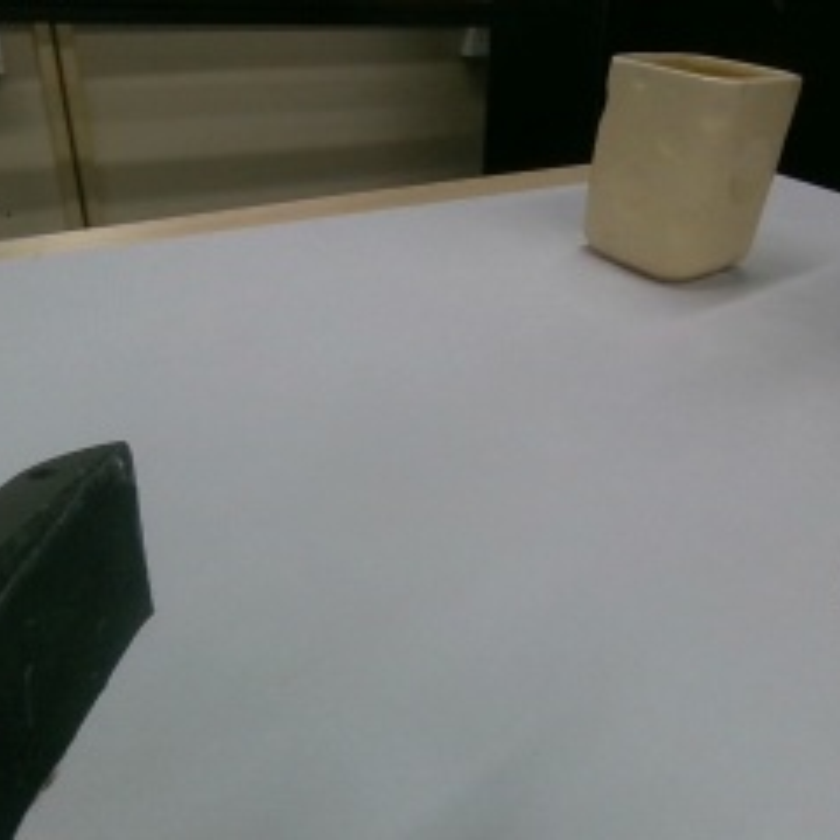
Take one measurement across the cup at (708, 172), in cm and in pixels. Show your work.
Real size ≈ 9.9 cm
Edge pixels: (597, 150), (772, 185)
Apparent size = √((772 - 597)² + (185 - 150)²) = 178 px
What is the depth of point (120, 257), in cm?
40.6
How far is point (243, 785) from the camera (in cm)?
16.5
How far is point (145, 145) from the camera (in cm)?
142.9
